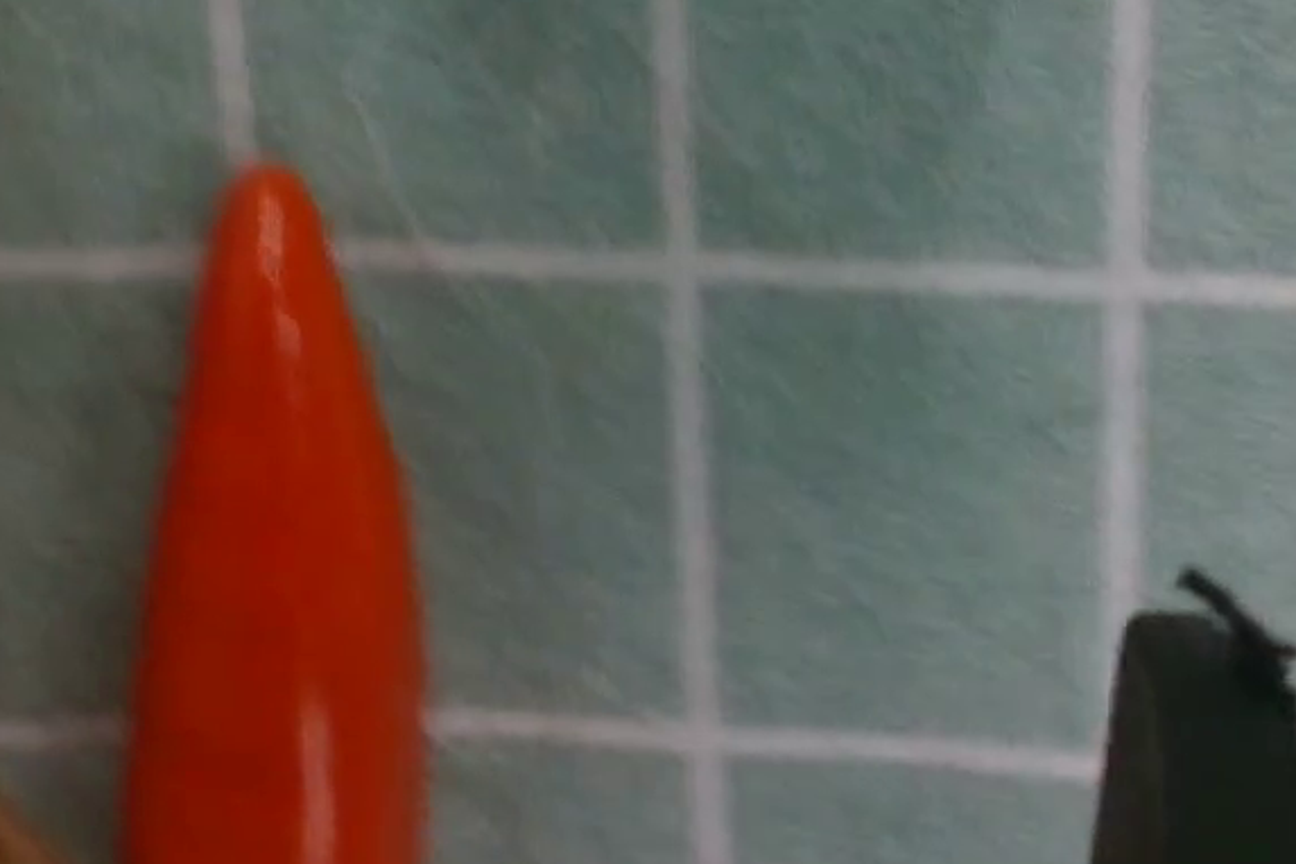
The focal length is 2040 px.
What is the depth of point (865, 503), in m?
0.194
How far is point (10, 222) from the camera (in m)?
0.197
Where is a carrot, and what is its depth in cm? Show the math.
Pixel: (274, 591)
Edge pixels: (143, 603), (419, 603)
Size in pixels = 419 - 143 = 276 px
True size ≈ 2.5 cm
Depth = focal length · true size / size in pixels = 2040 · 2.5 / 276 = 18.5 cm
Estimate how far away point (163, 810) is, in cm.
18.9
